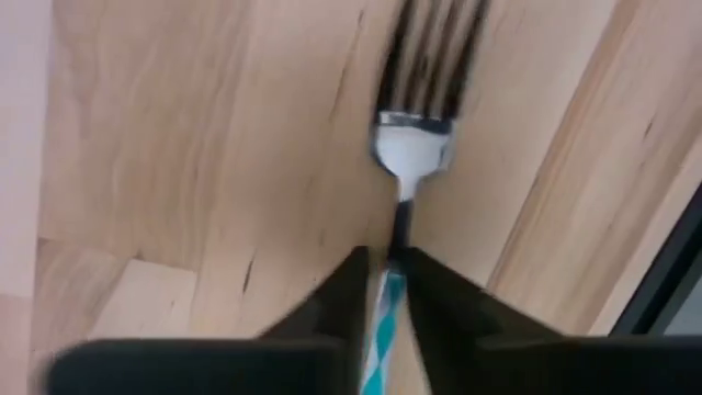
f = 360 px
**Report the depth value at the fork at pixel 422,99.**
8.4 centimeters

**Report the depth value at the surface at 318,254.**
9.6 centimeters

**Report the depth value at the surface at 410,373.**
11.2 centimeters

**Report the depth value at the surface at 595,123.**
8.9 centimeters

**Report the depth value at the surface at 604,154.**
9.2 centimeters

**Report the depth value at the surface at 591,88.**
8.6 centimeters

